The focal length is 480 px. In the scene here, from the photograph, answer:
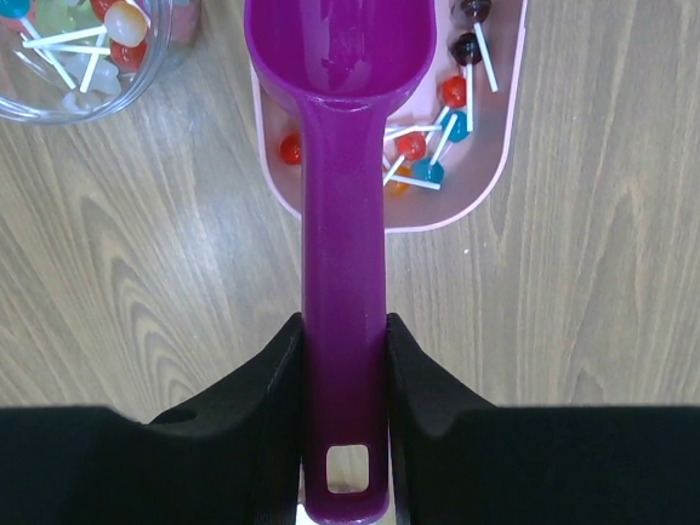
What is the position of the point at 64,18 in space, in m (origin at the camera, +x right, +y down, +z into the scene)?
(-0.107, -0.092, 0.180)

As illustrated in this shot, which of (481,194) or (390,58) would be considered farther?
(481,194)

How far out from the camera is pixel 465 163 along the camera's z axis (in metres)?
0.229

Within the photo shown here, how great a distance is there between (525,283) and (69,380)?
287 mm

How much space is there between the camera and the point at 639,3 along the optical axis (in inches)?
8.19

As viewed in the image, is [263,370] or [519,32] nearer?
[263,370]

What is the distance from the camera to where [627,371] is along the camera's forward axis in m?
0.332

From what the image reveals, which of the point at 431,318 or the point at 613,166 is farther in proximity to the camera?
the point at 431,318

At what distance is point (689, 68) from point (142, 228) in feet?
0.937

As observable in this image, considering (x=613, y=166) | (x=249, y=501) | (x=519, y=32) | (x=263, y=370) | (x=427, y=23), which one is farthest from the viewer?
(x=613, y=166)

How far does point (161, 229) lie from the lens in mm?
250

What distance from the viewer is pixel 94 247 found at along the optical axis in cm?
25.3

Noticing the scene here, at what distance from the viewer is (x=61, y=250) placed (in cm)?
25.2

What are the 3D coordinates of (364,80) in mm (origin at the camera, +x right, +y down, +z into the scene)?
(5, -59, 154)

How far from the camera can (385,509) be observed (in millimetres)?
112

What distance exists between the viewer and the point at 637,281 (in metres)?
0.291

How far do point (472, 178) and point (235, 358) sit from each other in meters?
0.179

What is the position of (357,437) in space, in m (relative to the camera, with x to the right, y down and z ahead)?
(0.002, 0.042, 0.114)

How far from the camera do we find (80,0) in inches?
7.04

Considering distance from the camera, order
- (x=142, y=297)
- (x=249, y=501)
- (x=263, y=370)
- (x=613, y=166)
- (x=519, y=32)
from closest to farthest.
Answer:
1. (x=249, y=501)
2. (x=263, y=370)
3. (x=519, y=32)
4. (x=613, y=166)
5. (x=142, y=297)

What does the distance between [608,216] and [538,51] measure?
0.105m

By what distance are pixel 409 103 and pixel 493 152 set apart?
4.6cm

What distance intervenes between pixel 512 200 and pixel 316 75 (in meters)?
0.145
